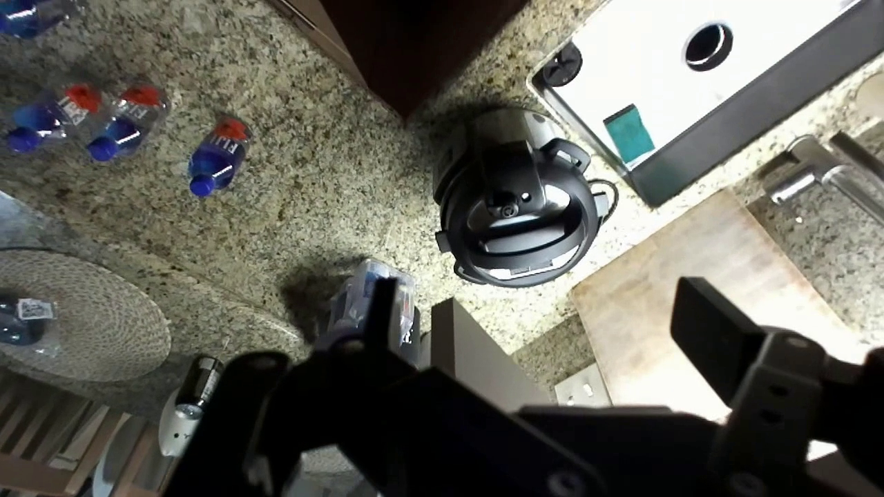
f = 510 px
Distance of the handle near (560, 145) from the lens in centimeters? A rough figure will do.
roughly 73 centimetres
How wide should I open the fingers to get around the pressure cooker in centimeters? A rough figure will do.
roughly 28 centimetres
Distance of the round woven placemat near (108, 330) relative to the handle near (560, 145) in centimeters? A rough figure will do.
roughly 95 centimetres
